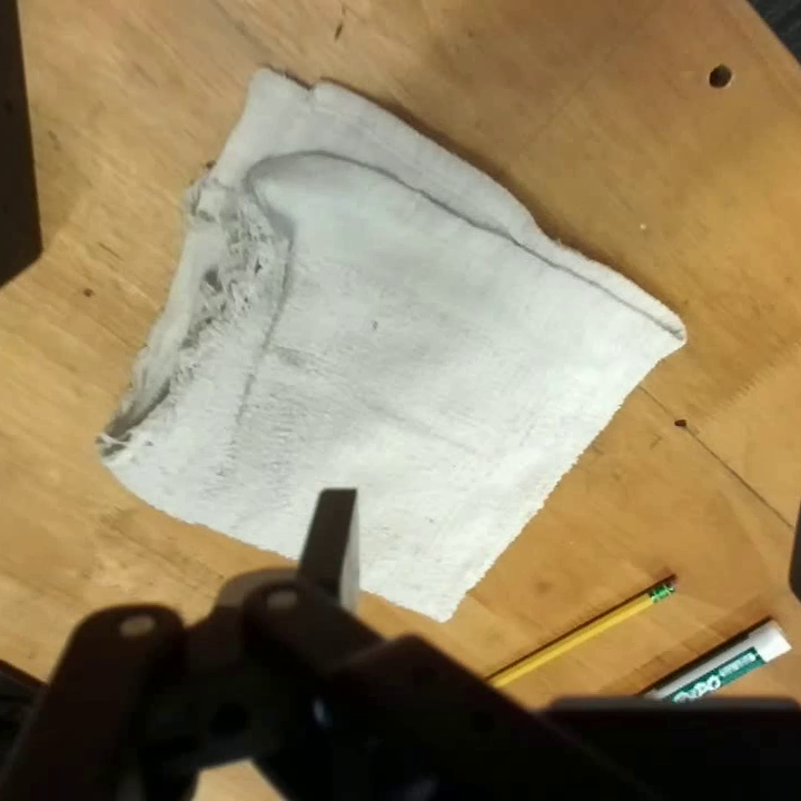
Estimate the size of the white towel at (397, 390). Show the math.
Physical span ≈ 21.5 cm
Opposite edges: (183, 253), (552, 489)
Apparent span = sqrt((552 - 183)^2 + (489 - 253)^2) = 438 px
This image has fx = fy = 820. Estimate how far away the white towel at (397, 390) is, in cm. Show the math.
Depth = focal length * physical span / apparent span = 820 * 21.5 / 438 = 40.3 cm
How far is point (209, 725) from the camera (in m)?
0.112
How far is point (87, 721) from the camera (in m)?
0.090
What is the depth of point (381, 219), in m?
0.355
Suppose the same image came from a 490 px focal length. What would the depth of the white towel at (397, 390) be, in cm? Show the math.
Depth = focal length * physical span / apparent span = 490 * 21.5 / 438 = 24.1 cm
